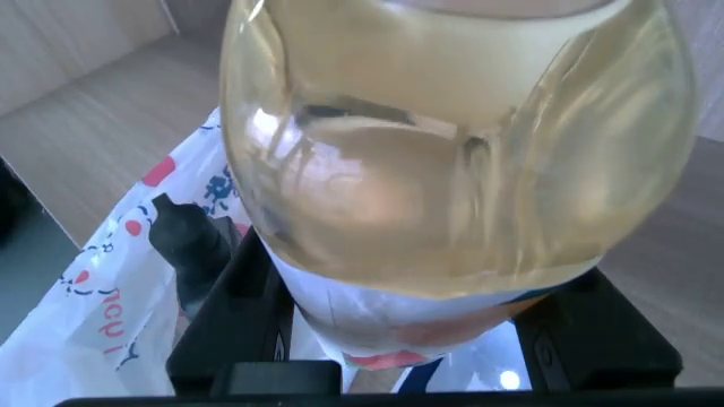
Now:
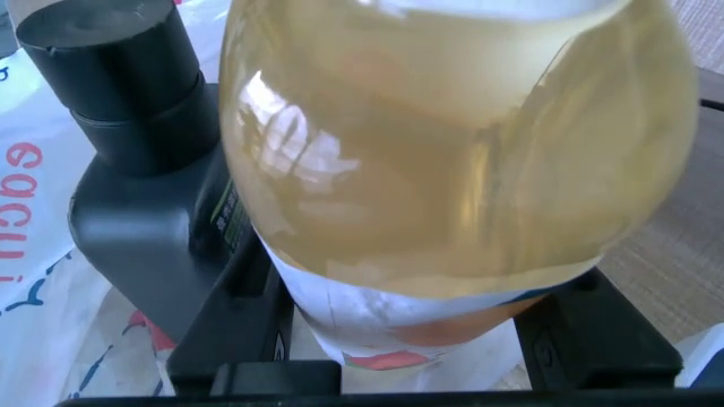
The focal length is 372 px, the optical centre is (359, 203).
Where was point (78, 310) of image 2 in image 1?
[160, 355]
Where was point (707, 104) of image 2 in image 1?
hidden
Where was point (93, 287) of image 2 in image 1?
[163, 340]
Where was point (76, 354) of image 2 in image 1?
[167, 378]
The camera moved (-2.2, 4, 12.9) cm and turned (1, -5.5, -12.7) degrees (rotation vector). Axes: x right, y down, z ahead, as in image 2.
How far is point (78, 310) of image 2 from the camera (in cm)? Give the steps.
Match in image 1: (160, 355)
Lens distortion: small
With the camera's turn undone = (160, 355) rotated by (-1, 5.5, 12.7) degrees = (175, 313)
Parallax in x = 175 - 78 = 97 px
Pixels from centre = 175 - 359 = -184 px
Depth = (focal length · move right - pixels from centre · move ahead) / parallax = (372 · (-2.2) - (-184) · 12.9) / 97 = (-818.4 - (-2373.6)) / 97 = 1555.2 / 97 = 16.0 cm
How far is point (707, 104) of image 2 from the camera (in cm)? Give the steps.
Match in image 1: hidden, so can't triangulate
Depth by eye ≈ 28.1 cm
